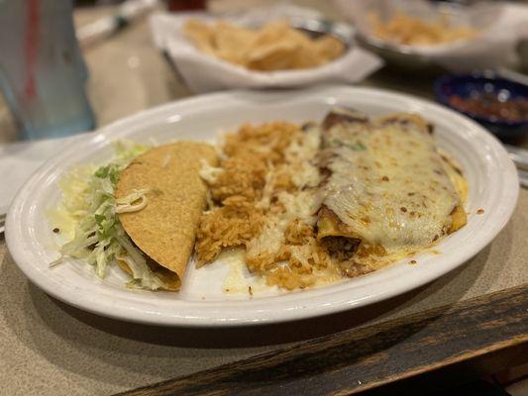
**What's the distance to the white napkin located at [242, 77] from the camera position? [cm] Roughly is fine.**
Approx. 54 centimetres.

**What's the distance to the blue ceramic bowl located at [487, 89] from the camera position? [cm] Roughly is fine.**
Approx. 58 centimetres.

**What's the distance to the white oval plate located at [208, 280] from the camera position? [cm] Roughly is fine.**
Approx. 41 centimetres.

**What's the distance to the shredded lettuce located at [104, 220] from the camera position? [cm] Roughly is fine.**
Approx. 41 centimetres.

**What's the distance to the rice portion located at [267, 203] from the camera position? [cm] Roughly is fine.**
Approx. 45 centimetres.

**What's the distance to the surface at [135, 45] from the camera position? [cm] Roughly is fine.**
Approx. 72 centimetres.

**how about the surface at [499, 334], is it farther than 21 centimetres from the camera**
Yes.

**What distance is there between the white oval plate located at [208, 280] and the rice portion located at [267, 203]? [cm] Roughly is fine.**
Approx. 7 centimetres.

